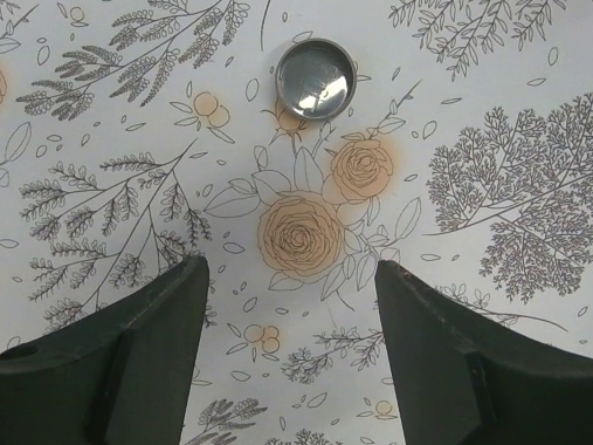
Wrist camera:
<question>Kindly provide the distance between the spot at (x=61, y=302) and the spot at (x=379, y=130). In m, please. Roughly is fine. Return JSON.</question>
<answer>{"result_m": 0.17}</answer>
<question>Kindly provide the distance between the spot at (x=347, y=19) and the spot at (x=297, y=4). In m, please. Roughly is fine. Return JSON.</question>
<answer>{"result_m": 0.02}</answer>
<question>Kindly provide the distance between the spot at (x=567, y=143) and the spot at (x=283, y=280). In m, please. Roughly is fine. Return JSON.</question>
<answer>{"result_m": 0.14}</answer>
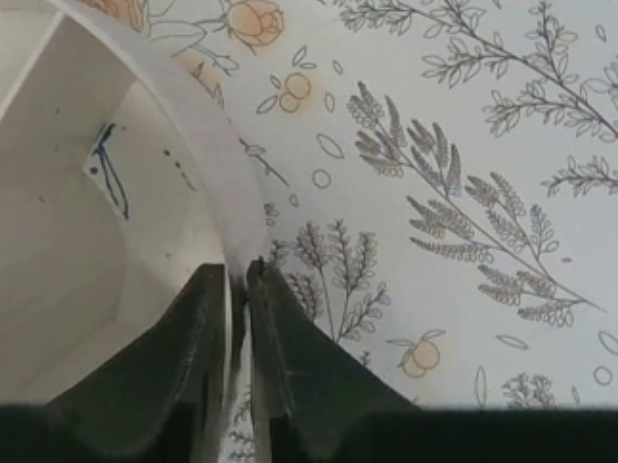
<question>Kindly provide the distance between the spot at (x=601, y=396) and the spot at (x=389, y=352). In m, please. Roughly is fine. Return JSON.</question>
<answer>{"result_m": 0.07}</answer>
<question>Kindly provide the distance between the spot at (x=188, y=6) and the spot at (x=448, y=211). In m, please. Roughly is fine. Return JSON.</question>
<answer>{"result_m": 0.11}</answer>
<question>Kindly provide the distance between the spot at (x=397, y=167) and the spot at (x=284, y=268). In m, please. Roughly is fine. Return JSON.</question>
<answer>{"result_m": 0.05}</answer>
